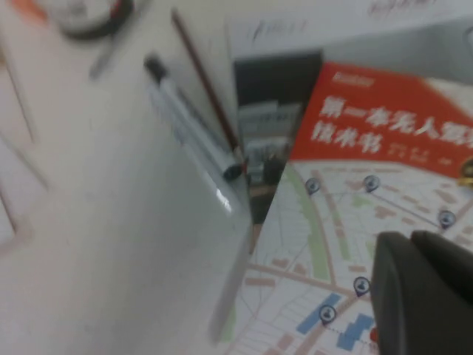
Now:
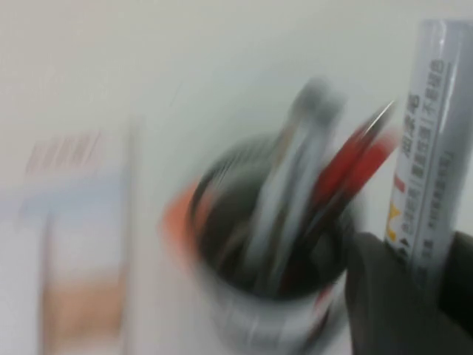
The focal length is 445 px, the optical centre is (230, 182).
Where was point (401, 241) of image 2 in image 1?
moved
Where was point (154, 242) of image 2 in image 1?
[10, 20]
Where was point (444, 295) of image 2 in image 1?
on the gripper
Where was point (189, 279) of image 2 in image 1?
[40, 33]
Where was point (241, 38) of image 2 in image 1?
out of view
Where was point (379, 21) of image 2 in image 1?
out of view
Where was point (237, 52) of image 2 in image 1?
out of view
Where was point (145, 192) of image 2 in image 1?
out of view
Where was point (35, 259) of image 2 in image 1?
out of view
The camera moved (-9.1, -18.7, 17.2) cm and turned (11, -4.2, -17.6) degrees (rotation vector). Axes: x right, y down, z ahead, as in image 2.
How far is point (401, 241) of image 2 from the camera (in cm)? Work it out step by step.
Match in image 1: it moved, so can't triangulate
Estimated depth ≈ 10.1 cm
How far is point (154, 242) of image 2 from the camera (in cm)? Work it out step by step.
Match in image 1: (10, 20)
Lens distortion: small
Corrected for the turn = (10, 20) rotated by (-11, 4.2, 17.6) degrees = (101, 65)
Shift in y = 65 − 242 = -177 px
Pixels from centre = 65 − 182 = -117 px
Depth = (focal length × move down − pixels from centre × move ahead) / shift = (445 × (-18.7) − (-117) × 17.2) / (-177) = (-8321.5 − (-2012.4)) / (-177) = -6309.1 / (-177) = 35.6 cm
